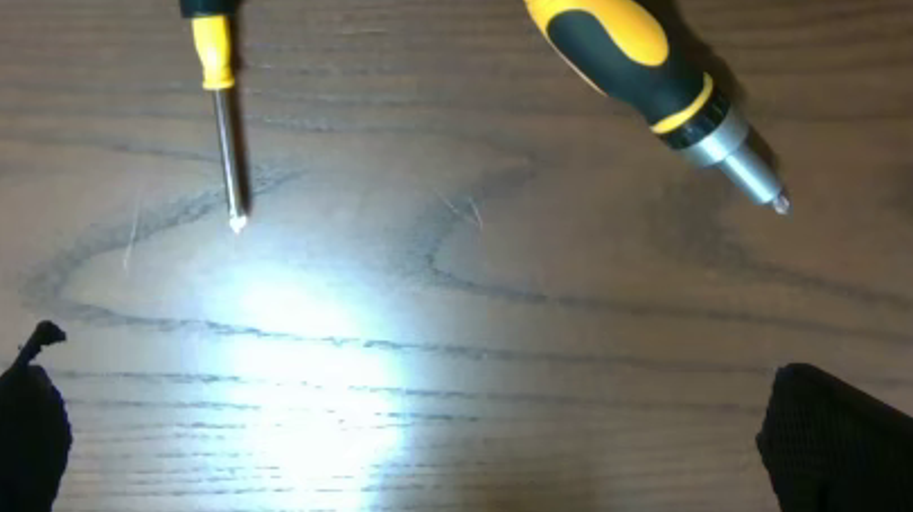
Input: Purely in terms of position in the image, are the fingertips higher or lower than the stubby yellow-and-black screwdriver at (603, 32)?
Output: The fingertips are lower in the image.
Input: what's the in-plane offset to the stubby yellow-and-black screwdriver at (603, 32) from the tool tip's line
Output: 0.06 m right and 0.02 m up, then it's aligned.
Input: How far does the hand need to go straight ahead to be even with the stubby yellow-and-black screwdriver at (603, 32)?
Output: I'd say 0.14 m.
